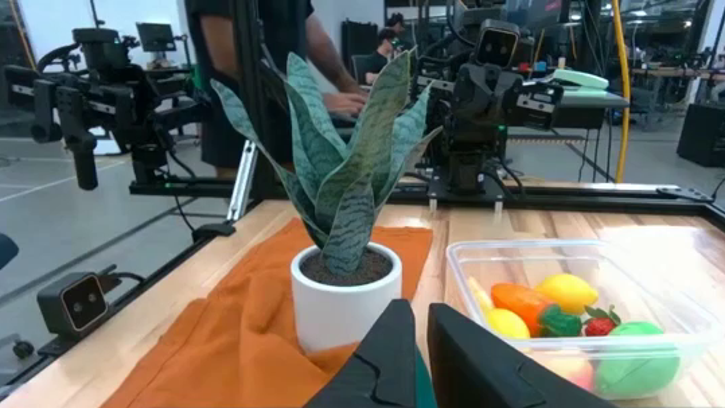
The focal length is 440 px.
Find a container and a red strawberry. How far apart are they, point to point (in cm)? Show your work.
Container: at (624, 368), depth ≈ 28.6 cm
Red strawberry: at (601, 323), depth ≈ 35.3 cm
Difference across the image ≈ 2.7 cm
Depth difference = 35.3 − 28.6 = 6.7 cm
Total distance = √(difference across the image² + depth difference²) = √(2.7² + 6.7²) = 7.2 cm
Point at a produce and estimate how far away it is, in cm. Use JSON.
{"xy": [565, 288], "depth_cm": 39.9}
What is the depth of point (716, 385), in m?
0.339
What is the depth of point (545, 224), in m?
0.662
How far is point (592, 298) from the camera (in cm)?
39.4
